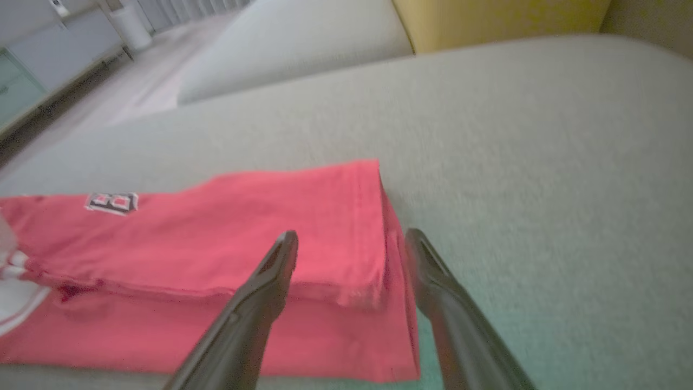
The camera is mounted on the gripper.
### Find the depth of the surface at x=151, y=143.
about 34.5 cm

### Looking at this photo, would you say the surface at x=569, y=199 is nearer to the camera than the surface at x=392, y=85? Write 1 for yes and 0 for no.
1

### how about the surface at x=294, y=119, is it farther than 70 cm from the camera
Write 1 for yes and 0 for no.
0

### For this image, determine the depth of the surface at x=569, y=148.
about 20.1 cm

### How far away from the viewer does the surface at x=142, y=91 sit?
about 177.1 cm

